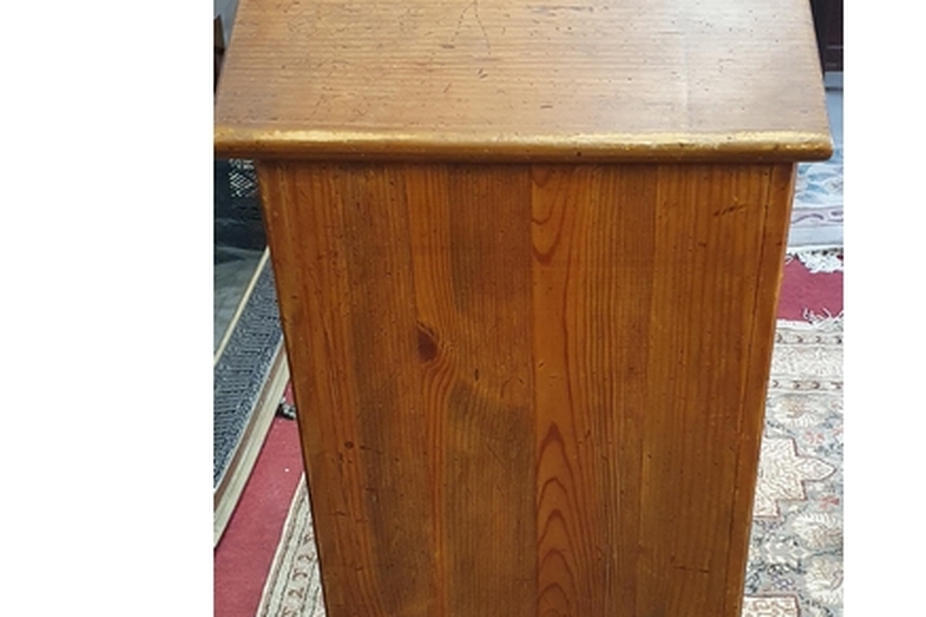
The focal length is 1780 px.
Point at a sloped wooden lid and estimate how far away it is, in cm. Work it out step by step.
Pixel: (523, 24)
Endpoints: (235, 24), (810, 28)
Apparent size = √((810 - 235)² + (28 - 24)²) = 575 px
Actual size ≈ 59.3 cm
Depth = focal length · actual size / apparent size = 1780 · 59.3 / 575 = 183.6 cm
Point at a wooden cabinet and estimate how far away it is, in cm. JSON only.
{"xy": [529, 328], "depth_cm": 186.3}
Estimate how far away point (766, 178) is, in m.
1.77
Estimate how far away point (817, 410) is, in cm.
313.0
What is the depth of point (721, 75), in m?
1.78
